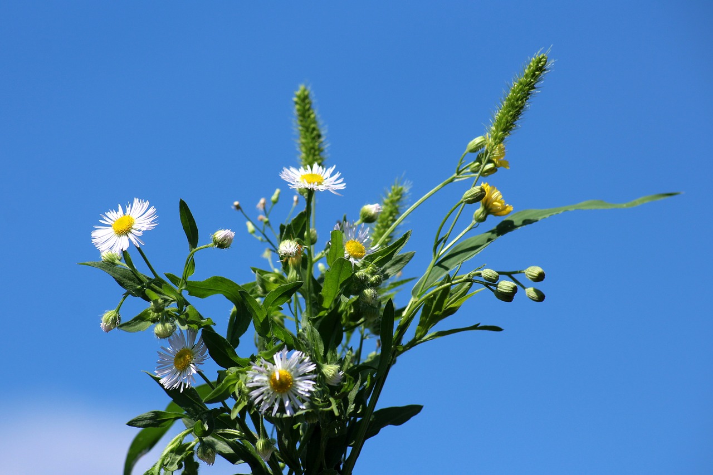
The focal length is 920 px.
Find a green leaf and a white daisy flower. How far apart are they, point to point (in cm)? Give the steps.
Green leaf: at (508, 228), depth ≈ 29.6 cm
White daisy flower: at (282, 382), depth ≈ 24.7 cm
Gap across the image ≈ 8.1 cm
Depth gap = 29.6 - 24.7 = 4.9 cm
Straight-line distance = √(gap across the image² + depth gap²) = √(8.1² + 4.9²) = 9.5 cm
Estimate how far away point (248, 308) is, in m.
0.263
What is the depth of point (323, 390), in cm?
25.3
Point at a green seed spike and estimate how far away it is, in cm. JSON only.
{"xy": [517, 99], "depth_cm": 28.8}
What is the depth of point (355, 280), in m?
0.274
